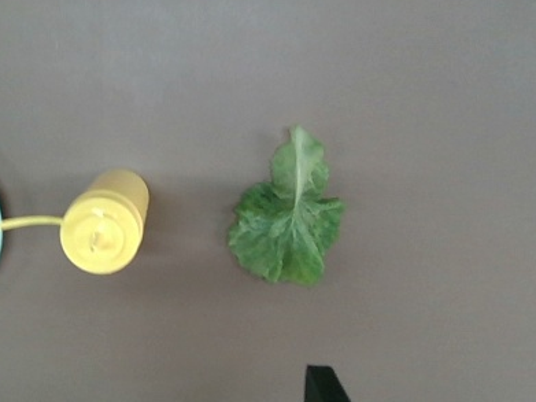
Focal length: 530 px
Input: how far left or right do the fingers have to go to be in line with the lettuce at column 288, row 222
Report lengths in mm. Roughly is fine.
Output: 120 right
Input: How much farther forward along the gripper's pointing direction is the lettuce at column 288, row 222 than the fingertips? Report lengths in mm. Roughly is fine.
Output: 400
